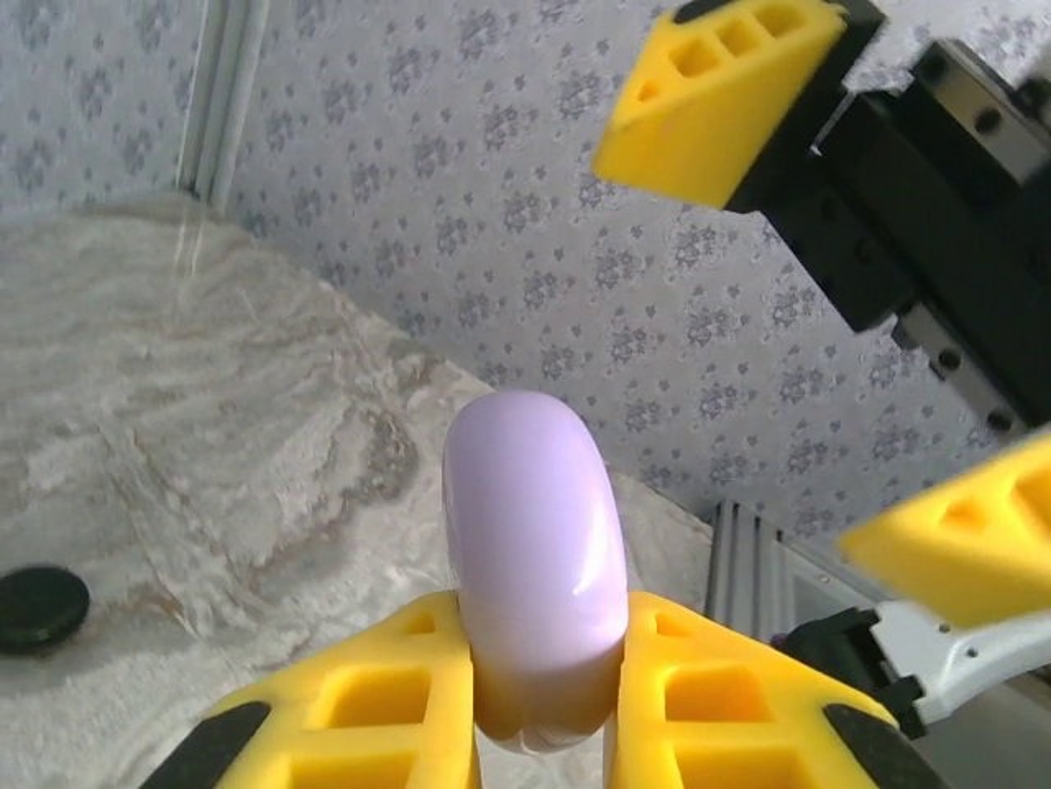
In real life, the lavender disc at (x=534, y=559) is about 4.4 cm long.
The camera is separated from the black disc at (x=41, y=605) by 33.0 cm.
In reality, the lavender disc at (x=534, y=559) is 2.0 cm wide.
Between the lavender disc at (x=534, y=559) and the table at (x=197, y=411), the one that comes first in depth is the lavender disc.
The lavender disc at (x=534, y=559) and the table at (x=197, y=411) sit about 49.9 cm from each other.
